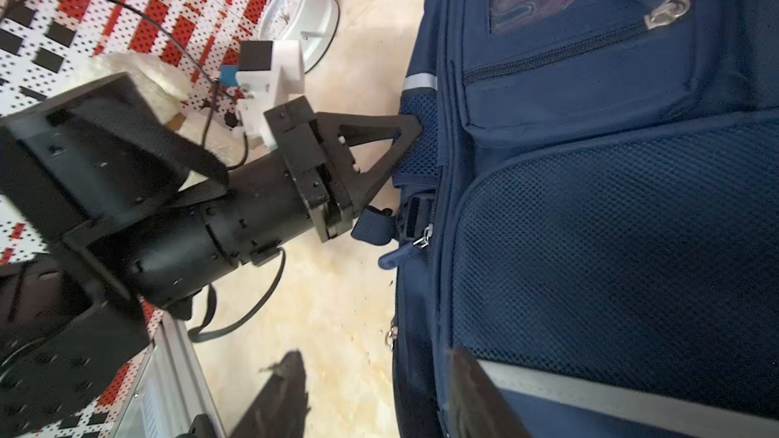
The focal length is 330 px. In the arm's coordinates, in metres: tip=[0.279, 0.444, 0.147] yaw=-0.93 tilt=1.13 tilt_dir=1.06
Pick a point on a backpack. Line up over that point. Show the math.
Backpack: at (615, 226)
Spot straight below the gripper: (498, 386)
Gap right in the picture ≈ 0.064 m
Gap up in the picture ≈ 0.056 m
Picture right, in the arm's axes = (cos(yaw), sin(yaw)) = (cos(-0.93), sin(-0.93)) = (0.598, -0.802)
Picture up, in the arm's axes = (-sin(yaw), cos(yaw)) = (0.802, 0.598)
Move = gap right × picture right + gap up × picture up = 0.064 × (0.598, -0.802) + 0.056 × (0.802, 0.598) = (0.083, -0.018) m
New position = tip + move = (0.279, 0.444) + (0.083, -0.018) = (0.362, 0.426) m
Length of the move = √(0.083² + (-0.018)²) = 0.085 m
Lined up before the move (within 0.02 m)? 0.085 ≥ 0.02, so no
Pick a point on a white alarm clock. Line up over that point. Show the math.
White alarm clock: at (301, 12)
Spot straight below the gripper: (498, 386)
Gap right in the picture ≈ -0.171 m
Gap up in the picture ≈ 0.390 m
Picture right, in the arm's axes = (cos(yaw), sin(yaw)) = (cos(-0.93), sin(-0.93)) = (0.598, -0.802)
Picture up, in the arm's axes = (-sin(yaw), cos(yaw)) = (0.802, 0.598)
Move = gap right × picture right + gap up × picture up = -0.171 × (0.598, -0.802) + 0.390 × (0.802, 0.598) = (0.211, 0.370) m
New position = tip + move = (0.279, 0.444) + (0.211, 0.370) = (0.490, 0.814) m
Length of the move = √(0.211² + 0.370²) = 0.426 m
Lined up before the move (within 0.02 m)? 0.426 ≥ 0.02, so no
